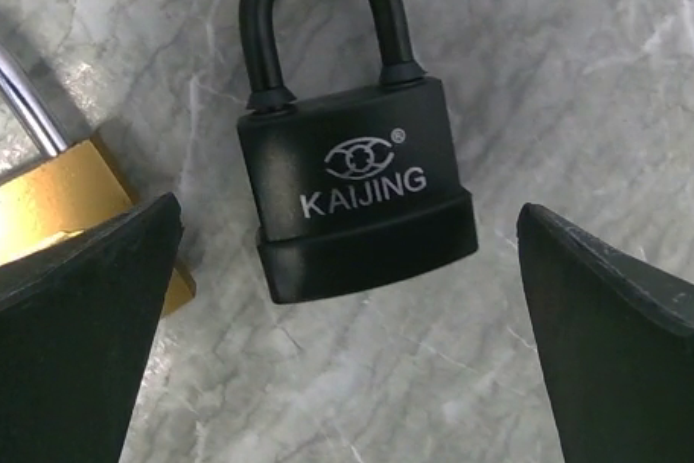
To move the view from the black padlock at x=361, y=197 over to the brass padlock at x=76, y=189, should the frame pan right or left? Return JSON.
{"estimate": "left"}
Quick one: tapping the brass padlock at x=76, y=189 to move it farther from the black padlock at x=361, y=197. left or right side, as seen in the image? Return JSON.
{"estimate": "right"}
